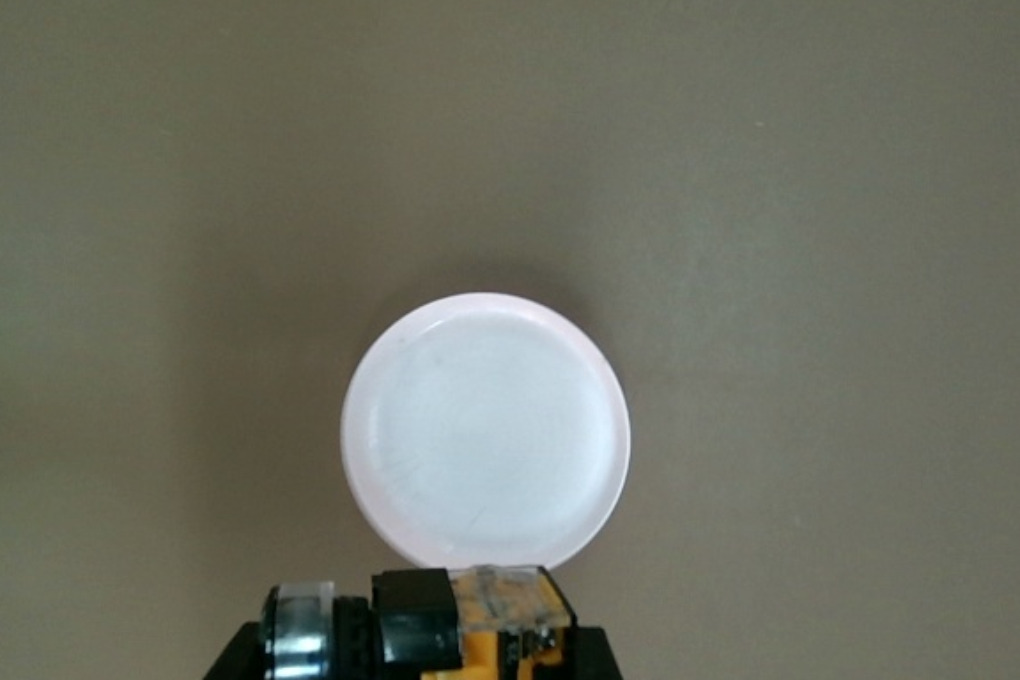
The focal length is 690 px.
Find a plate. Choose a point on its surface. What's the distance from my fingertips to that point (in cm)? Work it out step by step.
Where the fingertips would meet: at (428, 657), depth ~ 16.4 cm
Plate: at (487, 427), depth ~ 45.1 cm
Ahead = object depth - fingertip depth = 45.1 - 16.4 = 28.7 cm
Right of the fingertips ~ 2.0 cm
Down from the fingertips ~ -4.7 cm
Total distance = sqrt(ahead**2 + right**2 + down**2) = sqrt(28.7**2 + 2.0**2 + (-4.7)**2) = 29.2 cm
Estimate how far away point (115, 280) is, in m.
0.49
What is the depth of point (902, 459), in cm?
40.8
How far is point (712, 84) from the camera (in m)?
0.40
